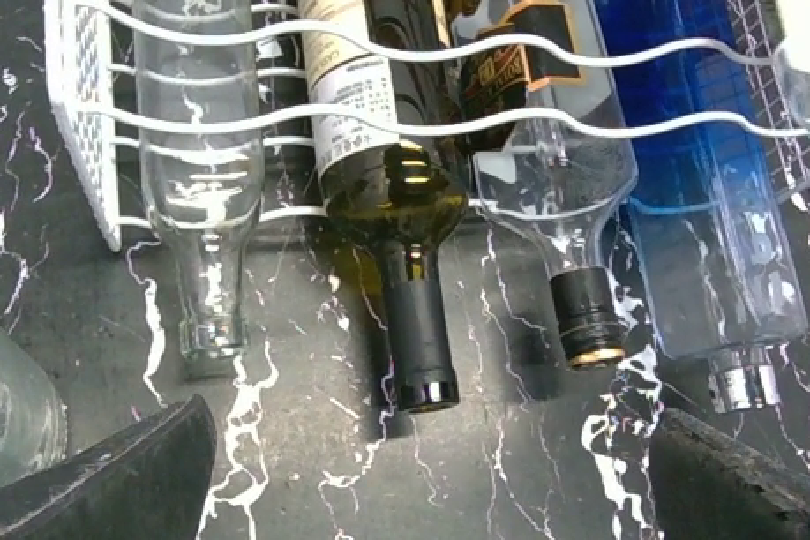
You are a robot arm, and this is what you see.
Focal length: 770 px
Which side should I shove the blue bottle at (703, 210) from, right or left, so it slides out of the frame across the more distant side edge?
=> right
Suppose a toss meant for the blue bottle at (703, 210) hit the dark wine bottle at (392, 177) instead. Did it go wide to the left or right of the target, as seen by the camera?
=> left
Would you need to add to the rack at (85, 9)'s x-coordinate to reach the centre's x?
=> yes
